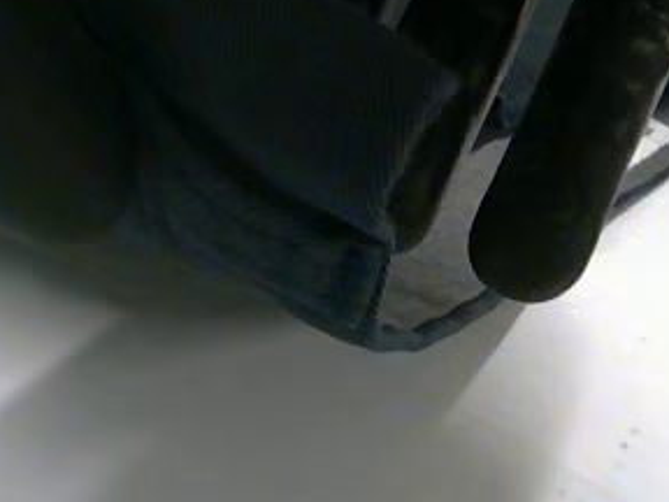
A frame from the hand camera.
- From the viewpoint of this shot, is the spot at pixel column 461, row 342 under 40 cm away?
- Yes
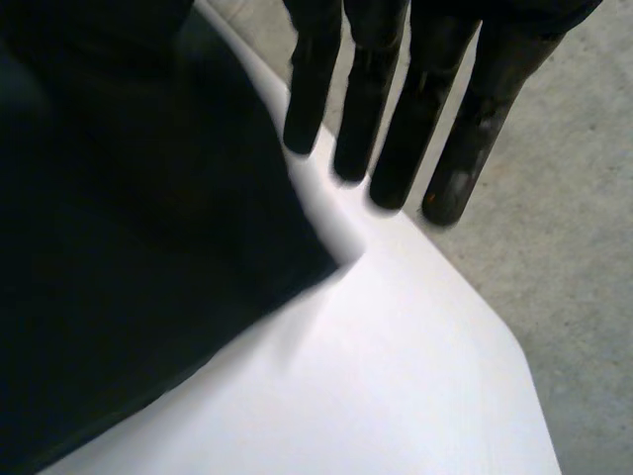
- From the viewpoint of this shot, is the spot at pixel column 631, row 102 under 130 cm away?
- Yes
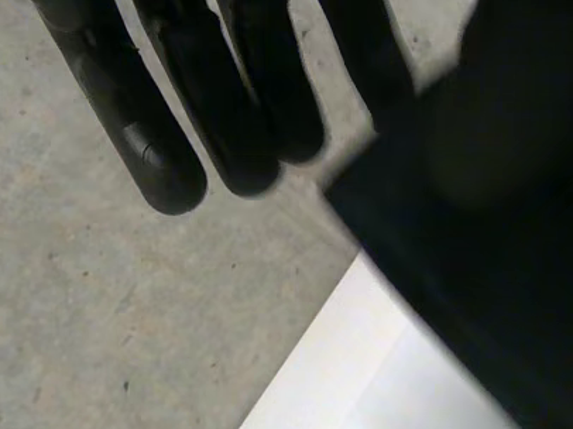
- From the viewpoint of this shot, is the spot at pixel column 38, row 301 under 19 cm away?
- No
